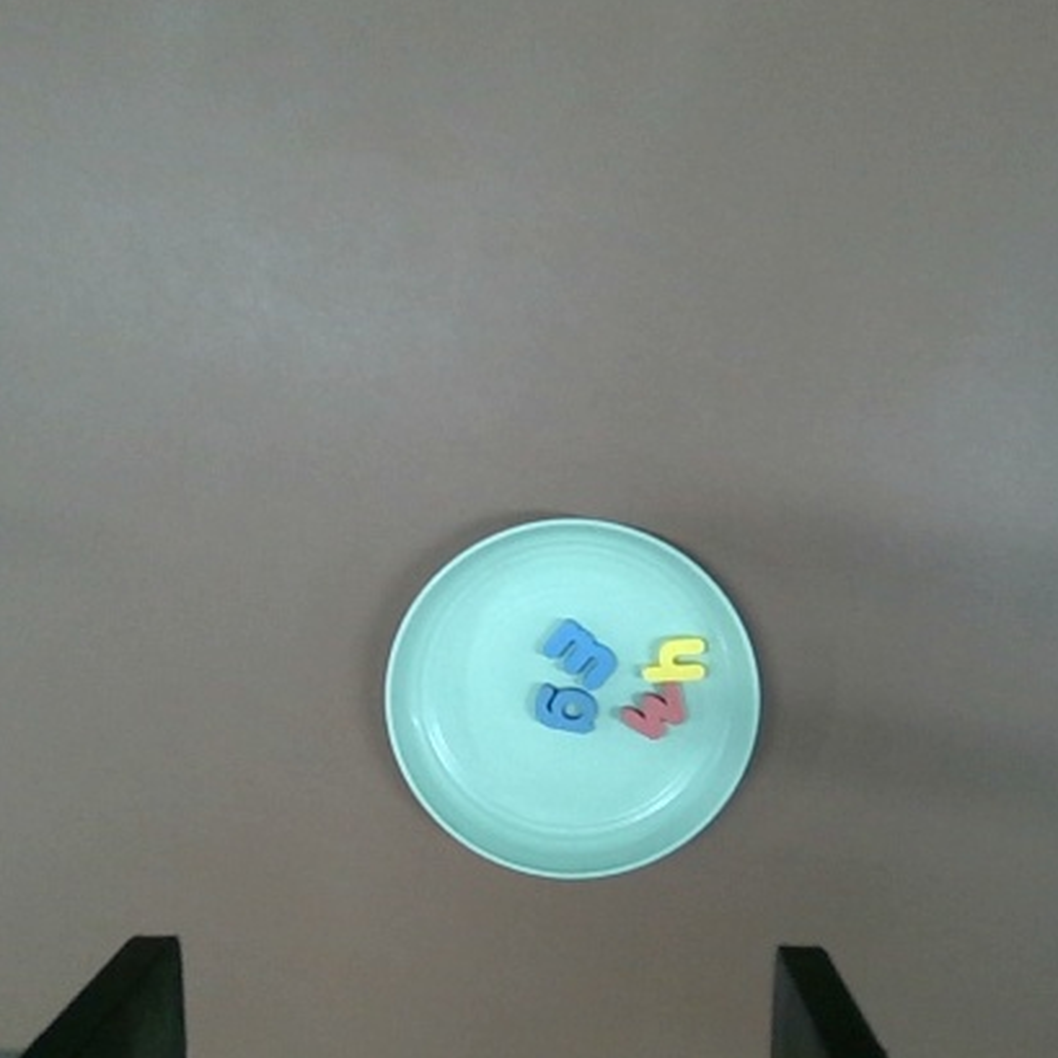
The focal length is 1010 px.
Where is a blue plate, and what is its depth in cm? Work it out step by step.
Position in the image: (549, 798)
Edges: (386, 699), (759, 699)
Size in pixels = 759 - 386 = 373 px
Real size ≈ 20.0 cm
Distance from the camera = focal length * real size / size in pixels = 1010 * 20.0 / 373 = 54.2 cm
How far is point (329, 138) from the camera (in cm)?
50.8
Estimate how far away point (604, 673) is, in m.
0.549
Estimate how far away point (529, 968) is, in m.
0.596
